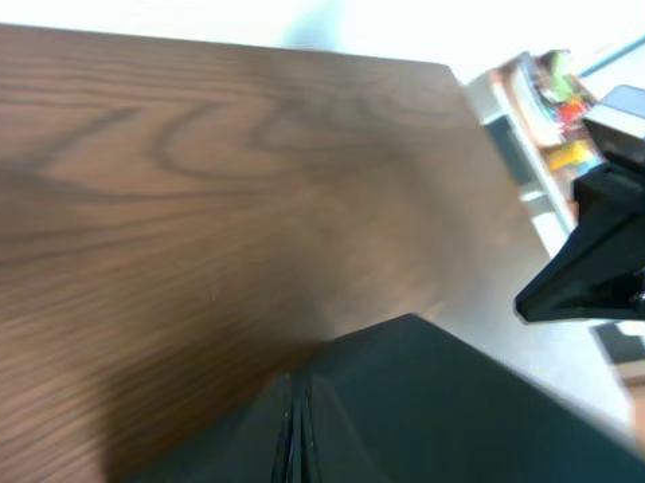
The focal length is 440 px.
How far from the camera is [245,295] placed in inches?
12.77

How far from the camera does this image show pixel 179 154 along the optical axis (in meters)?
0.329

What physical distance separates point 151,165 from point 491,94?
1071 millimetres

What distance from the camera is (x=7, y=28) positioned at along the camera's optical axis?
0.266 metres

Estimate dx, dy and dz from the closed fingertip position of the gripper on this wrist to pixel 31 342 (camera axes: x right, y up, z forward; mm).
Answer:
(-143, -18, 118)

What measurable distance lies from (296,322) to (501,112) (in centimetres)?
108.2

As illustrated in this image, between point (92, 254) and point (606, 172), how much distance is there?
31.6cm

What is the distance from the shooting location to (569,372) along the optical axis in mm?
762

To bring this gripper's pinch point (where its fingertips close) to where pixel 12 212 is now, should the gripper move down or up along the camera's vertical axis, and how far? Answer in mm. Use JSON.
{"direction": "up", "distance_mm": 50}

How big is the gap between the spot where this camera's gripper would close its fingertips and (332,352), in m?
0.245

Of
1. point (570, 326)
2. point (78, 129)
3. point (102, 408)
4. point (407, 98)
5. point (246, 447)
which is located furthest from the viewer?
point (570, 326)

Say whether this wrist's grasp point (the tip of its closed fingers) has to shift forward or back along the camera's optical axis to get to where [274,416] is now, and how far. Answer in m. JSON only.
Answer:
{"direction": "back", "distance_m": 0.021}

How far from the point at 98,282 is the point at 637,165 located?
0.976ft

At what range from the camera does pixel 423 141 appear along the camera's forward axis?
687 millimetres

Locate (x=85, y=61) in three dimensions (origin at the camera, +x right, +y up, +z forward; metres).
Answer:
(-0.169, 0.129, 0.299)

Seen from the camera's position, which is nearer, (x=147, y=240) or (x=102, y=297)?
(x=102, y=297)

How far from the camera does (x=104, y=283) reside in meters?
0.251

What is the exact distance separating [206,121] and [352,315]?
21.6cm

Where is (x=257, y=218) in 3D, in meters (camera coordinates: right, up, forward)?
(-0.055, 0.020, 0.364)

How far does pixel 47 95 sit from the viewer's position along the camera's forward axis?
0.878ft

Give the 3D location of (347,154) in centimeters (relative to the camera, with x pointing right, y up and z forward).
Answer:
(2.8, 10.0, 50.8)

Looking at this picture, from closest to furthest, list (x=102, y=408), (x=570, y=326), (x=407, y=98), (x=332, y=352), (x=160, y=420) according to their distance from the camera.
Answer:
(x=102, y=408)
(x=160, y=420)
(x=332, y=352)
(x=407, y=98)
(x=570, y=326)

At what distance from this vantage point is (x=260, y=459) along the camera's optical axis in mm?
61

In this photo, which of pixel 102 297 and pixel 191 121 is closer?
pixel 102 297

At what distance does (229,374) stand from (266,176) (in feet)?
0.594

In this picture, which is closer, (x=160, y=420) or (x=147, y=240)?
(x=160, y=420)

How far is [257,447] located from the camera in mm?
63
